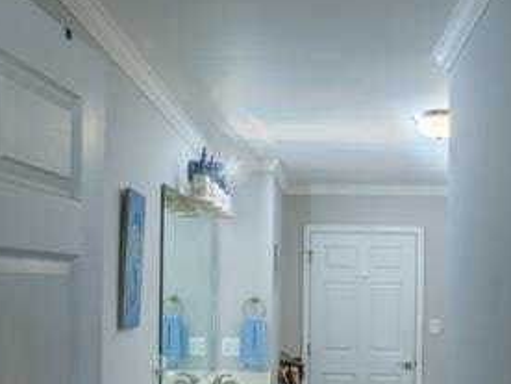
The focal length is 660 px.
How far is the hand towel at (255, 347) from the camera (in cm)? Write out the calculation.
Edges: (253, 316), (253, 370)
True size ≈ 36.5 cm
Size in pixels = 370 − 316 = 54 px
Depth = focal length × true size / size in pixels = 660 × 36.5 / 54 = 446.1 cm
